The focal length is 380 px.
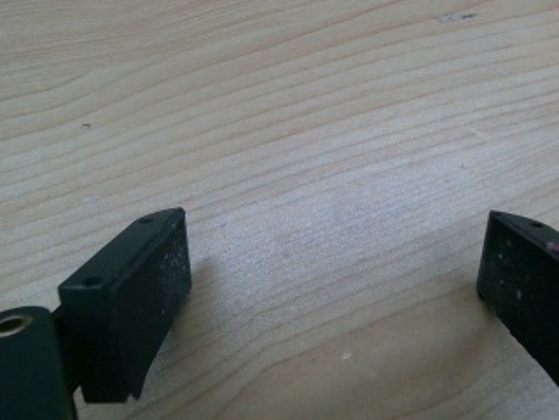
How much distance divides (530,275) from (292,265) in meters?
0.058

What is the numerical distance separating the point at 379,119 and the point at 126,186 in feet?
0.284

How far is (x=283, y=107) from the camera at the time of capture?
0.440 feet

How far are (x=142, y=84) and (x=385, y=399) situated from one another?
129mm

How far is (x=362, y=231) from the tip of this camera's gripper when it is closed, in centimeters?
0.9

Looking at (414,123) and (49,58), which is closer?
(414,123)

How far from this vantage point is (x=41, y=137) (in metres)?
0.132

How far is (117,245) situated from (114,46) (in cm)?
11.1

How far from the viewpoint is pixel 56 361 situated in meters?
0.052

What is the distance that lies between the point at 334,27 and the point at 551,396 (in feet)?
0.470

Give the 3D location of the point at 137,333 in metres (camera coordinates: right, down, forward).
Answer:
(-0.025, 0.021, 0.067)

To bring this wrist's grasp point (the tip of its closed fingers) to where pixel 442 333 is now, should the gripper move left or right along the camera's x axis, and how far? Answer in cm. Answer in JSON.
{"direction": "right", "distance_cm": 2.8}

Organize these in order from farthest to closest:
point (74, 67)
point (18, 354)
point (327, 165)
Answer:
1. point (74, 67)
2. point (327, 165)
3. point (18, 354)

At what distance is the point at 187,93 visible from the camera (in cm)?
13.8

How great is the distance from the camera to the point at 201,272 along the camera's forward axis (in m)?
0.108

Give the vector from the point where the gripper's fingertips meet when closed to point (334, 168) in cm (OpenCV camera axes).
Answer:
(0.2, -2.1, 0.9)

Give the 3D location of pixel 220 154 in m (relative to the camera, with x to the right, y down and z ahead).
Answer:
(-0.019, -0.018, 0.126)

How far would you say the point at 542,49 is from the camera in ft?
0.471

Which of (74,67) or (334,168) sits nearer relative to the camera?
(334,168)

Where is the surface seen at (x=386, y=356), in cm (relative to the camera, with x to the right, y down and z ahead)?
(2.8, 3.7, 9.5)

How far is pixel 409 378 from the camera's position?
9.3 cm

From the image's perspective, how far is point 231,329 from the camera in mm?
100

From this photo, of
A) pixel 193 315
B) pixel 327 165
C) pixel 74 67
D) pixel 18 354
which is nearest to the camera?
pixel 18 354

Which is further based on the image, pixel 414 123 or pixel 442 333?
pixel 414 123

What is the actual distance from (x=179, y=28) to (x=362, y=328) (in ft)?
0.439

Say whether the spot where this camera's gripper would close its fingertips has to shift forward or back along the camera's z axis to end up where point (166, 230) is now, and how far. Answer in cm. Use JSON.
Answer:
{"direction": "back", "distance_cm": 3.3}

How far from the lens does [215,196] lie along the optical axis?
0.119 meters
